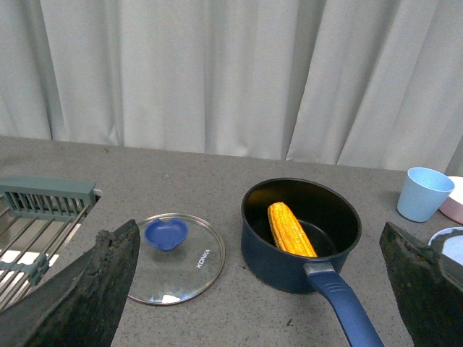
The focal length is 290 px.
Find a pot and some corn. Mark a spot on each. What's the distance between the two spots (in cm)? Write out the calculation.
Pot: pixel (328, 220), depth ≈ 48.2 cm
Corn: pixel (291, 240), depth ≈ 39.7 cm
Offset across the image ≈ 8.1 cm
Depth offset = 48.2 - 39.7 = 8.5 cm
Total distance = √(offset across the image² + depth offset²) = √(8.1² + 8.5²) = 11.7 cm
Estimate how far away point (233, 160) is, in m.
0.704
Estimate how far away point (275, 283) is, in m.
0.397
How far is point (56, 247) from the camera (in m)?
0.505
